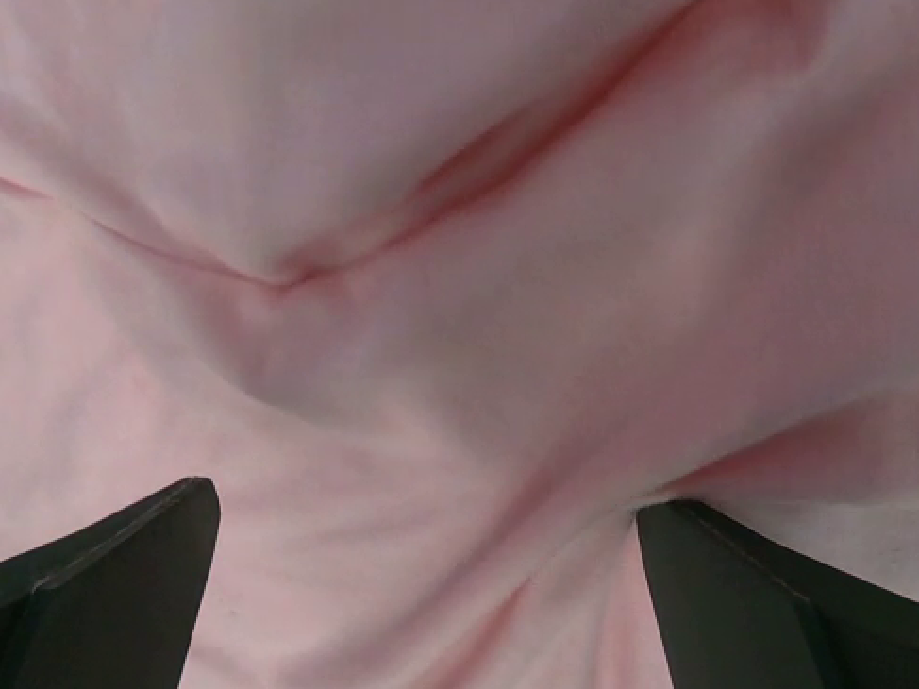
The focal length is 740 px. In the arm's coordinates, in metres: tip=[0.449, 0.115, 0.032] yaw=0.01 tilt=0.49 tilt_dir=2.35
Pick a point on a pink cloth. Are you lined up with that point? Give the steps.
Pink cloth: at (468, 255)
Spot straight below the gripper: (427, 487)
Error right in the image ≈ 0.008 m
Error up in the image ≈ 0.050 m
Image right, in the arm's axes = (cos(yaw), sin(yaw)) = (cos(0.01), sin(0.01)) = (1.000, 0.010)
Image up, in the arm's axes = (-sin(yaw), cos(yaw)) = (-0.010, 1.000)
Move = error right × image right + error up × image up = 0.008 × (1.000, 0.010) + 0.050 × (-0.010, 1.000) = (0.007, 0.050) m
New position = tip + move = (0.449, 0.115) + (0.007, 0.050) = (0.456, 0.165) m
Distance to move = √(0.007² + 0.050²) = 0.050 m
Lined up (within 0.02 m)? 0.050 ≥ 0.02, so no
